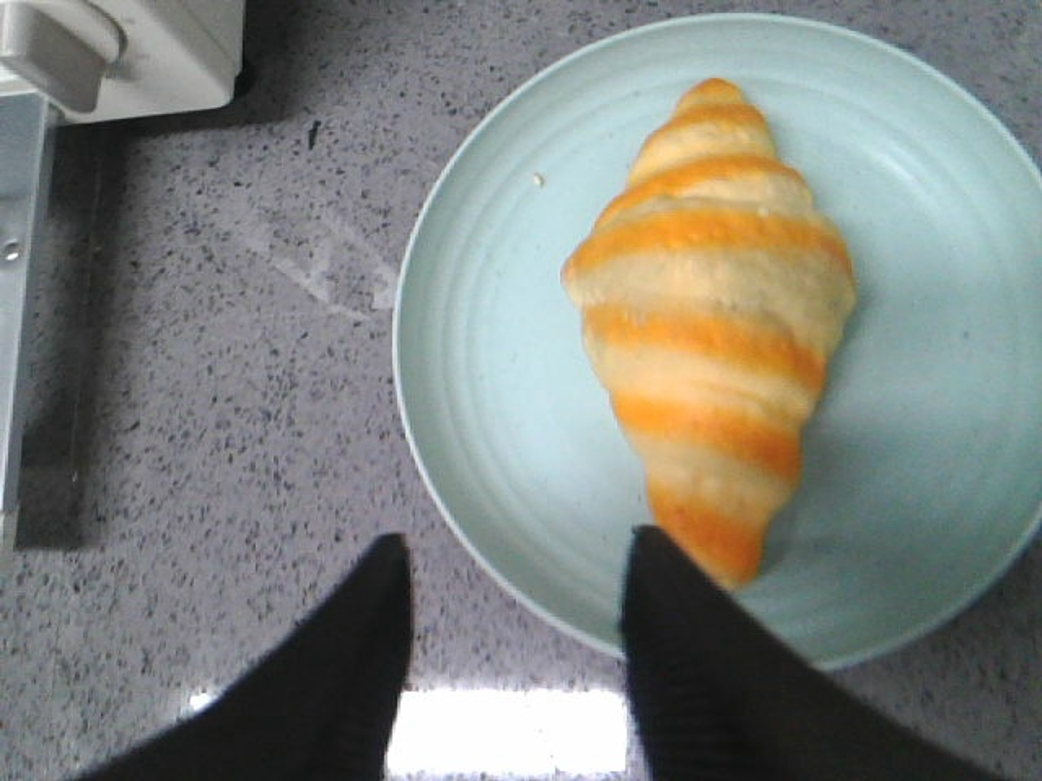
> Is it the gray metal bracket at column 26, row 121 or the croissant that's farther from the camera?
The gray metal bracket.
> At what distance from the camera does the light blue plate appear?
9.3 in.
